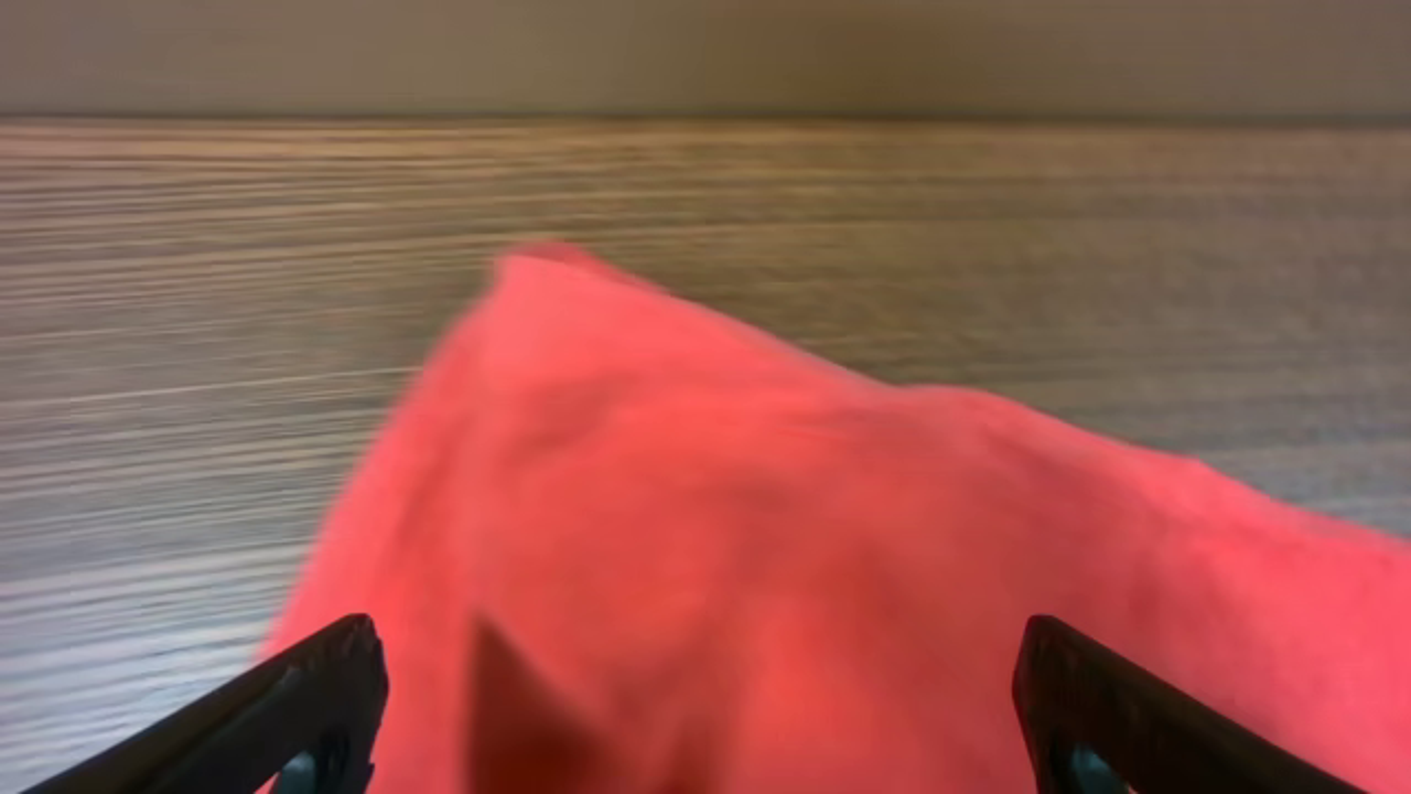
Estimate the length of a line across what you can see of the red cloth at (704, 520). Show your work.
True size ~ 22.1 cm
Edges: (329, 520), (1337, 520)
Apparent size = 1337 - 329 = 1008 px
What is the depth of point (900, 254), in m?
0.177
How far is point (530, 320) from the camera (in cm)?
15.7
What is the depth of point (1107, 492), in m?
0.160
